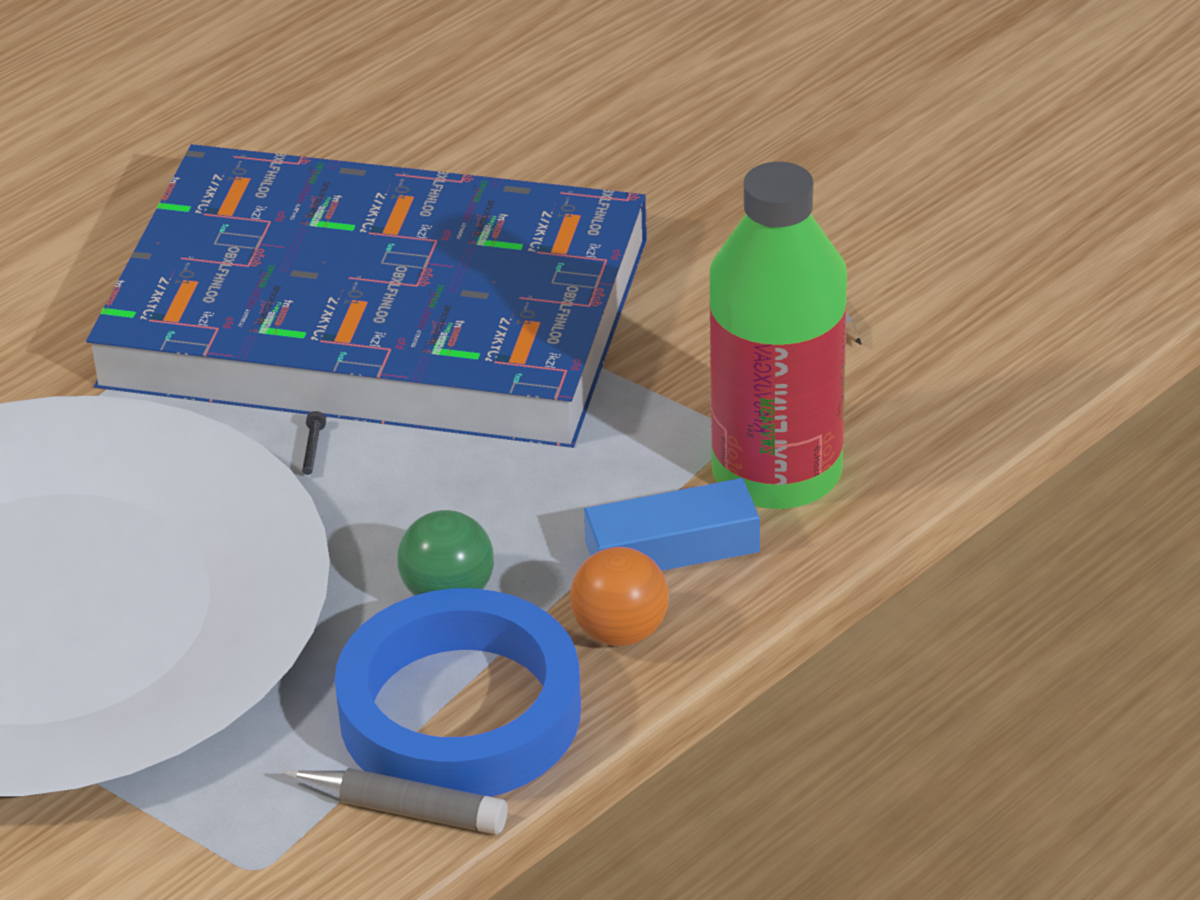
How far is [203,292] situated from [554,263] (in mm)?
170

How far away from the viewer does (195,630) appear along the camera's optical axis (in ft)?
4.83

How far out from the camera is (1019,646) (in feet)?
9.07

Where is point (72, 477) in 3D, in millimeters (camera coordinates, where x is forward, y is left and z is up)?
(1548, 243, -13)

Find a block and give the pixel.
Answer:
[679,525]

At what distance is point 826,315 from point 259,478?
27.3 centimetres

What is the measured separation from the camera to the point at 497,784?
1.39 m

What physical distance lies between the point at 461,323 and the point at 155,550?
187 millimetres

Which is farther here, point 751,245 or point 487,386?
point 487,386

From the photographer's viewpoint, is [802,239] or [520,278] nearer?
[802,239]

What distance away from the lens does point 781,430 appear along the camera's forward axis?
4.907ft

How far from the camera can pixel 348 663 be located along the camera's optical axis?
142.6 cm

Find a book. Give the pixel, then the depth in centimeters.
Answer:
(374,294), 160.7 centimeters

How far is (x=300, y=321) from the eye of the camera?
1594mm

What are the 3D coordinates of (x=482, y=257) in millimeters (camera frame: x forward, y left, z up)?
(1627, 57, 93)

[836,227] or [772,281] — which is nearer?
[772,281]

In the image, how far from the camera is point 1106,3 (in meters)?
1.83

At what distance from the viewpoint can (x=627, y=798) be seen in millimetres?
2649

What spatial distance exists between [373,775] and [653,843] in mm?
1242
